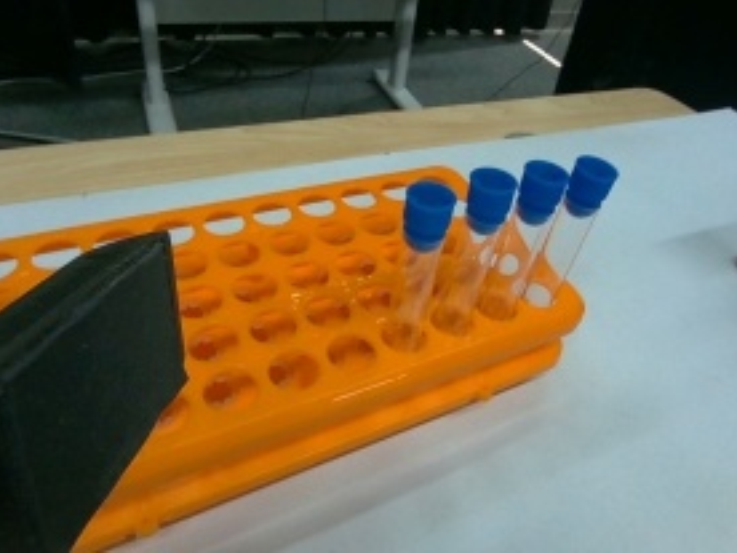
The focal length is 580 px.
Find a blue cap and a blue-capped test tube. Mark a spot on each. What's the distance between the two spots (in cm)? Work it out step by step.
Blue cap: pixel (431, 199), depth: about 18.6 cm
Blue-capped test tube: pixel (492, 185), depth: about 19.5 cm
Gap across the image: about 2.2 cm
Depth gap = 19.5 - 18.6 = 0.9 cm
Distance = sqrt(gap across the image^2 + depth gap^2) = sqrt(2.2^2 + 0.9^2) = 2.4 cm
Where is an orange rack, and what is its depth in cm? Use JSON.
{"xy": [300, 391], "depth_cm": 20.1}
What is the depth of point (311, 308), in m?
0.23
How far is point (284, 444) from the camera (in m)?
0.21
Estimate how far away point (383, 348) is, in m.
0.22
